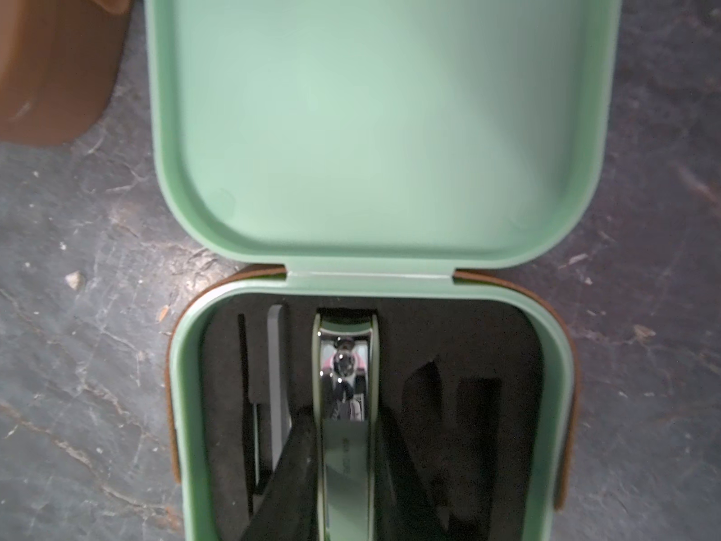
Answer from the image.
Query: Report the point-to-point distance between the clipper at (344, 370) and the open mint case at (380, 131). Use centimetres. Tell me briefly.
Result: Roughly 6.1 centimetres.
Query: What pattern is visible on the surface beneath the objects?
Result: The surface has a marbled pattern with irregular, brownish and pale veins.
Query: Can you tell if the open mint case at (380, 131) is more than 4 centimetres away from the camera? Yes or no?
Result: Yes.
Query: What depth would a depth sensor at the camera report for the clipper at (344, 370), in centimetres? Tell me briefly.
Result: Around 8.3 centimetres.
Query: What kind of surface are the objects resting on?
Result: The objects are resting on a grey, stone-like surface.
Query: Where along the depth axis is pixel (343, 114), counting from the camera, in centimetres? Tell me briefly.
Result: About 8.1 centimetres.
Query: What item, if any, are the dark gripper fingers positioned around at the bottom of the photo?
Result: The gripper fingers are positioned on either side of a nail clipper and appear to be closing on it.
